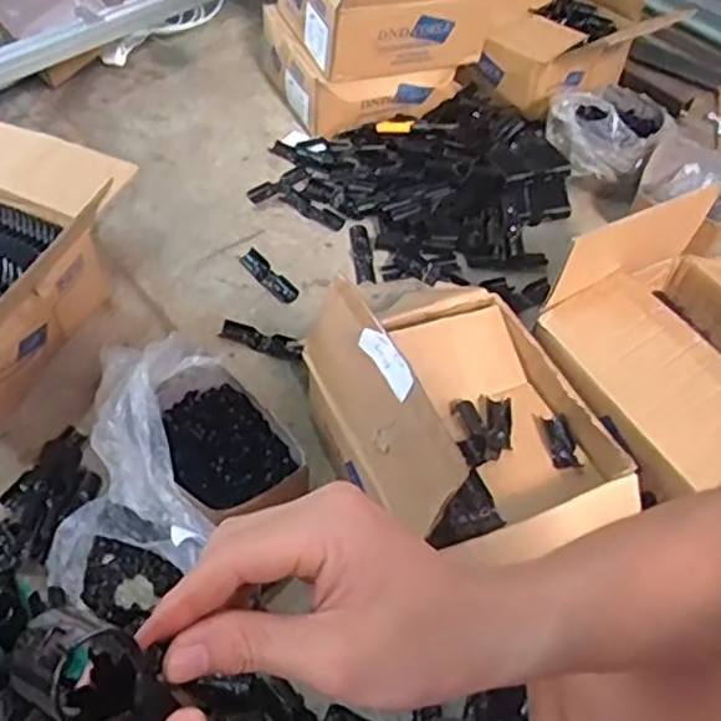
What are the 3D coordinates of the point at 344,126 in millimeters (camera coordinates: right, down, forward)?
(-29, -439, 1446)

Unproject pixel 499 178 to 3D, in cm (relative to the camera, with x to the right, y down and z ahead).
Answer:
(23.7, -31.1, 131.7)

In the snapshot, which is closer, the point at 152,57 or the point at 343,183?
the point at 343,183

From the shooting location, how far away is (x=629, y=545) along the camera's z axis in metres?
0.359

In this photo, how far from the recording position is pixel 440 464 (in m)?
0.753

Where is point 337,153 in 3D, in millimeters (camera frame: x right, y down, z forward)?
(-42, -377, 1406)

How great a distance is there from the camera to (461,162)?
1.308 meters

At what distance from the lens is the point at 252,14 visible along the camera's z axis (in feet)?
5.558

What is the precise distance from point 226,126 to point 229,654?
51.20 inches

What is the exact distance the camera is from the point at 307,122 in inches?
56.96

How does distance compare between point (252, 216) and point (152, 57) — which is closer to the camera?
point (252, 216)

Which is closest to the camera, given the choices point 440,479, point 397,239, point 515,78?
point 440,479

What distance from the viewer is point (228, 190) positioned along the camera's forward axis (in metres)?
1.317

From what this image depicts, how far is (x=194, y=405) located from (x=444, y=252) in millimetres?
491

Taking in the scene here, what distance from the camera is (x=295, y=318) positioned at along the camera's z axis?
1.138 meters

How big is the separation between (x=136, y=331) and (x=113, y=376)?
0.570 ft

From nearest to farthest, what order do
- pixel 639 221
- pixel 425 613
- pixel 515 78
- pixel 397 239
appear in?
1. pixel 425 613
2. pixel 639 221
3. pixel 397 239
4. pixel 515 78

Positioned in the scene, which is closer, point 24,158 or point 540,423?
point 540,423

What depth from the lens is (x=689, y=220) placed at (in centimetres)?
107.3

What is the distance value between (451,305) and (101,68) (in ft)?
3.174

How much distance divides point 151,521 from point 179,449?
0.102 meters

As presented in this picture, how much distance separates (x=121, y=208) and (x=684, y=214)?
2.903 ft

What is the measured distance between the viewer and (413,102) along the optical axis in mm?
1424
